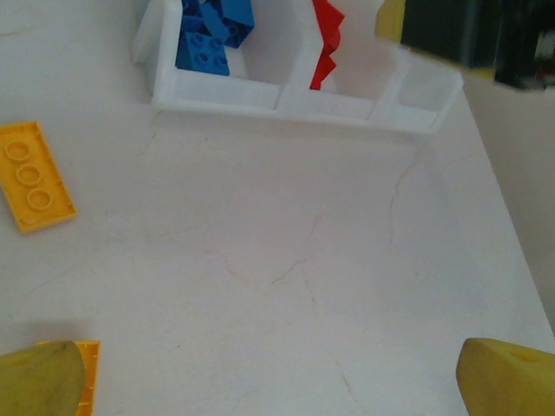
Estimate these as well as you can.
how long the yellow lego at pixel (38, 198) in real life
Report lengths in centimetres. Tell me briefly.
It's 6.5 cm long.
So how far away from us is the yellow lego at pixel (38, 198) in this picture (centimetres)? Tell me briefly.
It's 22.2 cm away.
